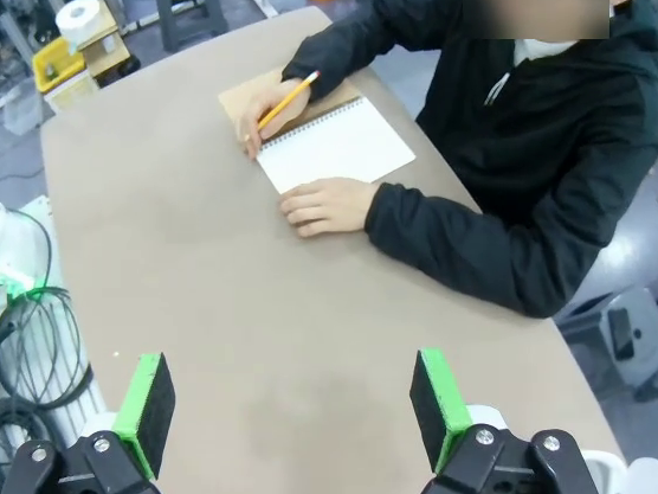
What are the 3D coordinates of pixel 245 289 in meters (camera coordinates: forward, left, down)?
(0.555, 0.109, 0.056)

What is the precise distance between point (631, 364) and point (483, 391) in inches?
32.56

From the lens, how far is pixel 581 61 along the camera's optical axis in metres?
0.43

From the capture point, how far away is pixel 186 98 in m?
0.68

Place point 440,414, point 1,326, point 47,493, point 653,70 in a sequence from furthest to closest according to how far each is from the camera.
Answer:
point 1,326
point 653,70
point 440,414
point 47,493

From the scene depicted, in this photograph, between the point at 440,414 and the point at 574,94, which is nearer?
the point at 440,414

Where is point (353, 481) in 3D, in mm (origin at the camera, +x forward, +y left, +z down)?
(462, -29, 280)

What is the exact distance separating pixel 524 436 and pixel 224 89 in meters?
0.70

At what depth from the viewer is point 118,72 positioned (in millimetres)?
1804

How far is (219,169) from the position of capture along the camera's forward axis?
62.7 centimetres

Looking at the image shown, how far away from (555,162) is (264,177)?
1.358ft

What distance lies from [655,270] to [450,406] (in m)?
2.02

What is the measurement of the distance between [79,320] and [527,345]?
2.039 feet

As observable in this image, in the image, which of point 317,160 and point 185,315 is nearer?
point 185,315

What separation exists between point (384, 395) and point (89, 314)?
1.365 feet

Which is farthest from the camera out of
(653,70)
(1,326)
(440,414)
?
(1,326)

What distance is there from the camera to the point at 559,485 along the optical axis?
0.239 feet

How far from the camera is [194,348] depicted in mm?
523

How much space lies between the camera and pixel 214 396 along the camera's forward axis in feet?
1.64

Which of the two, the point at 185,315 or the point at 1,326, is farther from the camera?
the point at 1,326

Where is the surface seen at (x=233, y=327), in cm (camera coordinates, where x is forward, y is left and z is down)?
(53.5, 12.2, 10.3)

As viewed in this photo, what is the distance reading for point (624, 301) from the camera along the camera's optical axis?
1050mm

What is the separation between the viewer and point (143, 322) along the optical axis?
1.754ft
